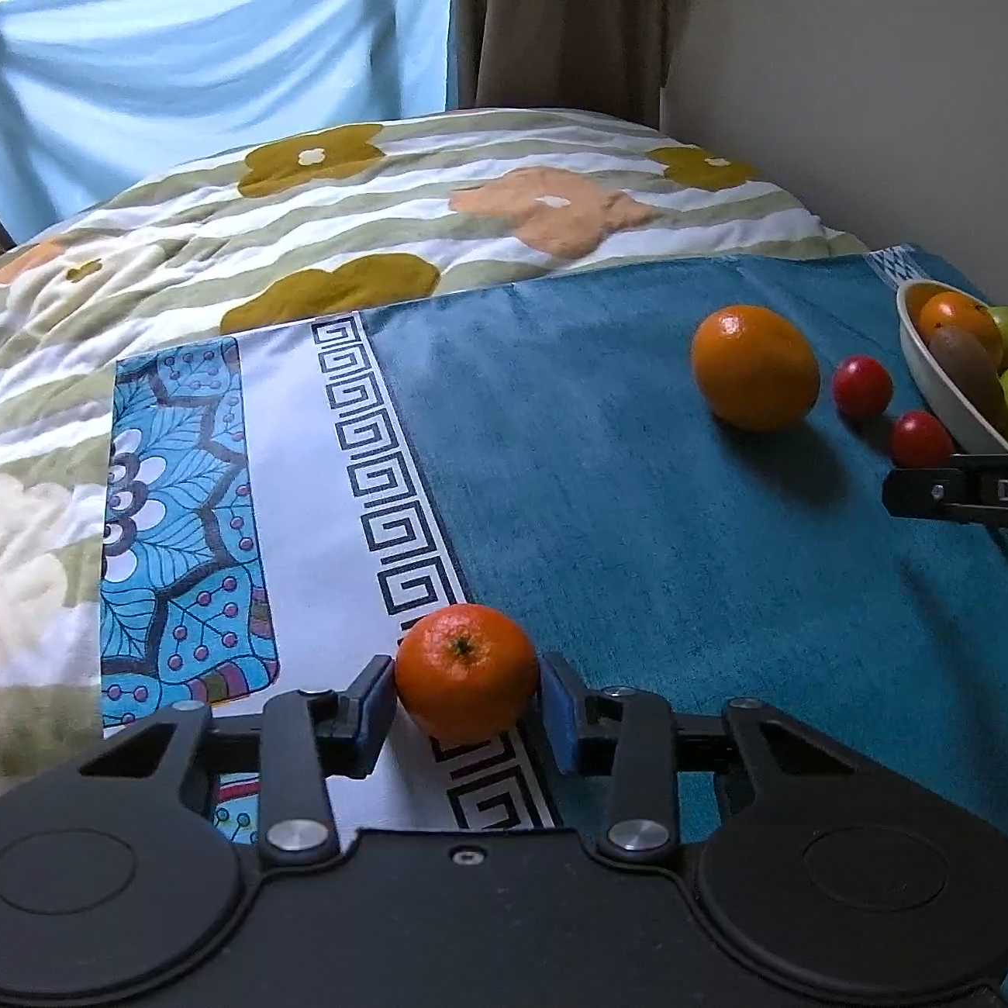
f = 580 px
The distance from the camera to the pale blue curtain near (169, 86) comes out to 886mm.
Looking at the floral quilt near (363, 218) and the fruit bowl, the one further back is the floral quilt.
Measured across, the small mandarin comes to 35mm.
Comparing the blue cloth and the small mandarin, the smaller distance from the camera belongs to the small mandarin.
